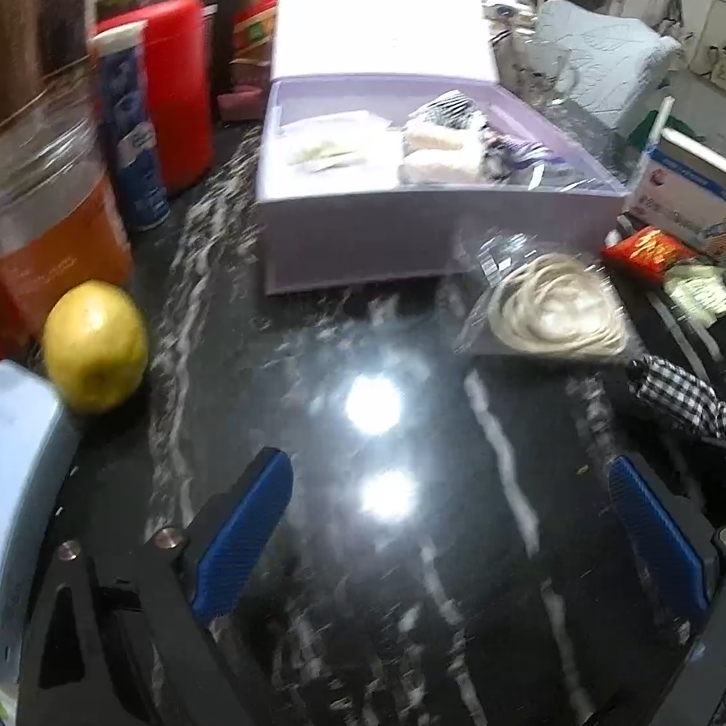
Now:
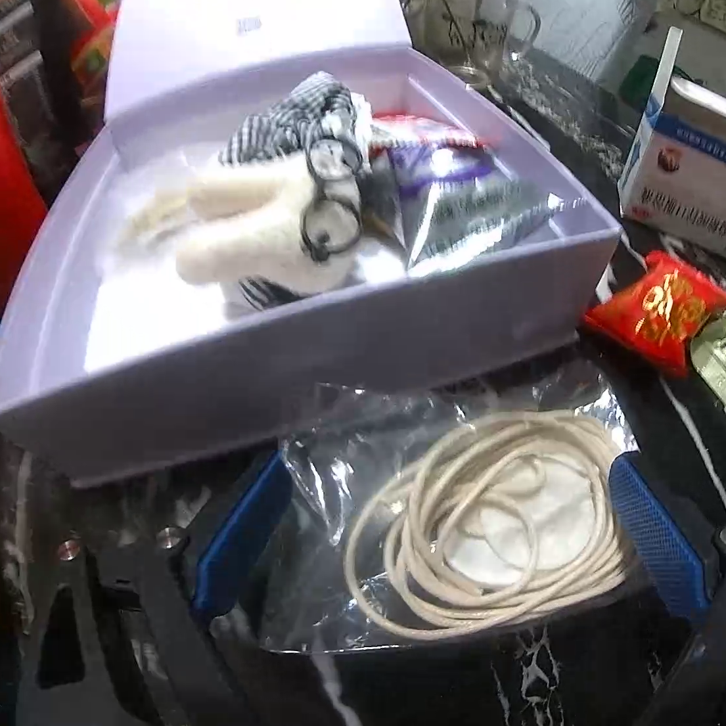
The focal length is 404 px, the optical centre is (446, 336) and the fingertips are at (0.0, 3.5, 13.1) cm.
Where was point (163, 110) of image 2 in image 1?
[324, 85]
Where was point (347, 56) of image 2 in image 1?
[455, 82]
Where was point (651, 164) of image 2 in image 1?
[646, 180]
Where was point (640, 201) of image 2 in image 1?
[639, 203]
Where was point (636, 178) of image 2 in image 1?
[637, 189]
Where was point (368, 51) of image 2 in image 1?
[467, 82]
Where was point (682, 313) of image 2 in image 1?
[659, 249]
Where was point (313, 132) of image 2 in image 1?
[468, 123]
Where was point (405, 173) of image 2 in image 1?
[517, 155]
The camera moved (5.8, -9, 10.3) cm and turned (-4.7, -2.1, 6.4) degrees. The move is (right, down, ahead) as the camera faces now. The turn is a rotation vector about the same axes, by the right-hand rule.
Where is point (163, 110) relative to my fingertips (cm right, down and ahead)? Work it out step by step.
Match in image 1: (324, 85)
Lens distortion: too large to triangulate
Estimated depth ~ 18.5 cm
Right of the camera ~ -18.6 cm
Down from the camera ~ -14.9 cm
From the fingertips = (right, down, depth) - fingertips = (-18.6, -14.9, 18.5) - (0.0, 3.5, 13.1) = (-18.6, -18.4, 5.4) cm
Would closing now pinch that exact spot? no
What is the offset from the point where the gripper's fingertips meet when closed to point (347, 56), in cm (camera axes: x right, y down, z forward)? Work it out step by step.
Match in image 1: (455, 82)
Lens distortion: too large to triangulate
Estimated depth ~ 21.7 cm
Right of the camera ~ -6.7 cm
Down from the camera ~ -18.8 cm
From the fingertips = (right, down, depth) - fingertips = (-6.7, -18.8, 21.7) - (0.0, 3.5, 13.1) = (-6.7, -22.3, 8.6) cm
Would closing now pinch that exact spot? no
